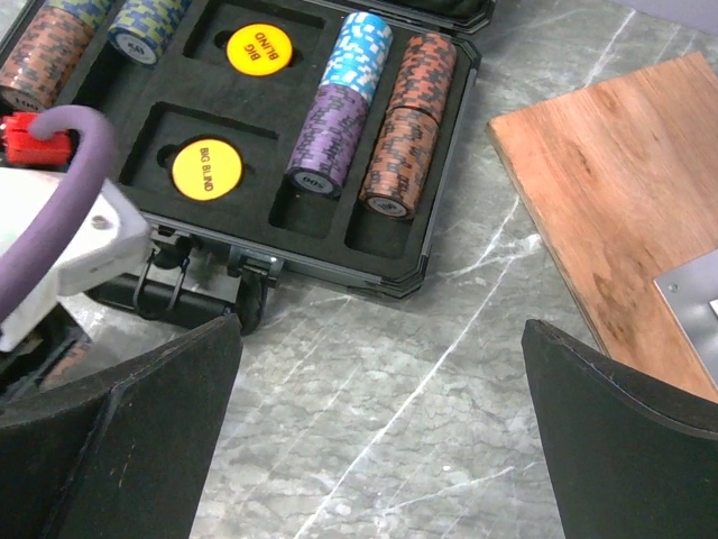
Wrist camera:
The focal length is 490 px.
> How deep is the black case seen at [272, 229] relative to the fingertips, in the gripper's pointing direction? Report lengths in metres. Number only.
0.140
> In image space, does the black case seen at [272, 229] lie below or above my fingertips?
above
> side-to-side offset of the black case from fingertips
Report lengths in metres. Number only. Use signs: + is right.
-0.077
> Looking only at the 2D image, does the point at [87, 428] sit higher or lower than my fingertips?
lower
